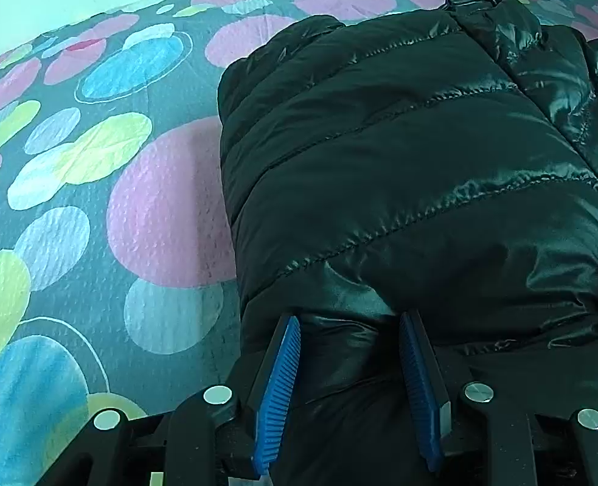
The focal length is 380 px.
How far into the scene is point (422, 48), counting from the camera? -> 15.5 cm
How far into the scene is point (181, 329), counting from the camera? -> 18.8 cm
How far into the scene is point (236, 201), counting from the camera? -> 17.0 cm
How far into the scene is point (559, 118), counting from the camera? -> 12.5 cm
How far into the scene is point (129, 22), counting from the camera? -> 52.3 cm
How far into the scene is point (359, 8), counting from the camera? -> 45.1 cm
